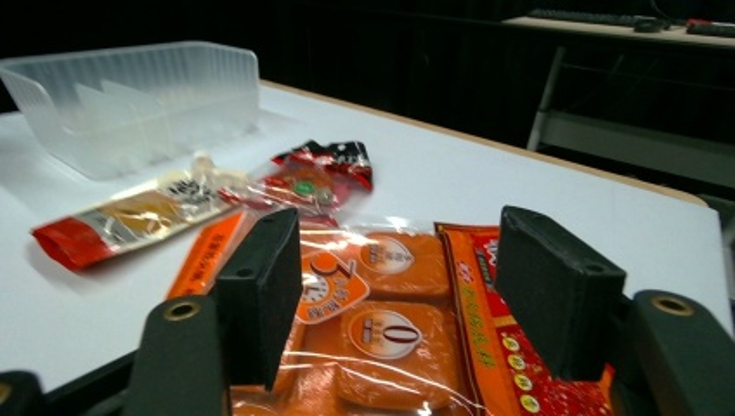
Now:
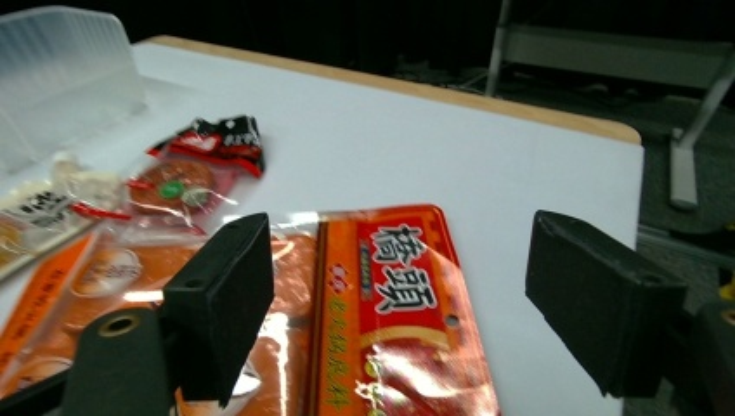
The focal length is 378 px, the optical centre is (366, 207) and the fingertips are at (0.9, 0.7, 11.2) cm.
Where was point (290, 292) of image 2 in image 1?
[423, 277]
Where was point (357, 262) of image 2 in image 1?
[477, 263]
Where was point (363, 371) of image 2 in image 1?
[502, 344]
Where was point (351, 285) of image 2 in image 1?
[475, 278]
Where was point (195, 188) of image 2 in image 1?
[322, 189]
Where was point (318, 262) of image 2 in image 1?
[447, 258]
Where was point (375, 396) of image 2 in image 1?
[516, 364]
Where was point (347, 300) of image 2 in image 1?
[476, 289]
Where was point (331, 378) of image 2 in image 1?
[477, 345]
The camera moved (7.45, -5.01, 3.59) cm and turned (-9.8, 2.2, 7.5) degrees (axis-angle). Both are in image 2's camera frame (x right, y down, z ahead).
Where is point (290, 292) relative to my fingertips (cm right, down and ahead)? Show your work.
Same point in image 1: (423, 277)
Lens distortion: small
With the camera's turn undone = (423, 277) rotated by (9.8, -2.2, -7.5) degrees = (412, 205)
Shift in x = 412 - 290 = 122 px
Pixels from centre = 412 - 366 = 46 px
Depth = (focal length · move right - pixels from centre · move ahead) / shift = (378 · 7.45 - 46 · 3.59) / 122 = (2816.1 - 165.14) / 122 = 2650.96 / 122 = 21.7 cm
Right of the camera = (x - centre x) · depth / focal length = (290 - 366) · 21.7 / 378 = -4.4 cm
Down from the camera = (y - centre y) · depth / focal length = (292 - 207) · 21.7 / 378 = 4.9 cm
From the fingertips = (right, down, depth) - fingertips = (-4.4, 4.9, 21.7) - (0.9, 0.7, 11.2) = (-5.3, 4.2, 10.5) cm
Would closing now pinch that exact spot? no
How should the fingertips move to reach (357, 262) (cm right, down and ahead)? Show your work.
Same point in image 1: (477, 263)
Lens distortion: small
With the camera's turn undone = (477, 263) rotated by (9.8, -2.2, -7.5) degrees = (463, 184)
Shift in x = 463 - 357 = 106 px
Pixels from centre = 463 - 366 = 97 px
Depth = (focal length · move right - pixels from centre · move ahead) / shift = (378 · 7.45 - 97 · 3.59) / 106 = (2816.1 - 348.23) / 106 = 2467.87 / 106 = 23.3 cm
Right of the camera = (x - centre x) · depth / focal length = (357 - 366) · 23.3 / 378 = -0.6 cm
Down from the camera = (y - centre y) · depth / focal length = (262 - 207) · 23.3 / 378 = 3.4 cm
From the fingertips = (right, down, depth) - fingertips = (-0.6, 3.4, 23.3) - (0.9, 0.7, 11.2) = (-1.5, 2.7, 12.1) cm
Would closing now pinch that exact spot? no
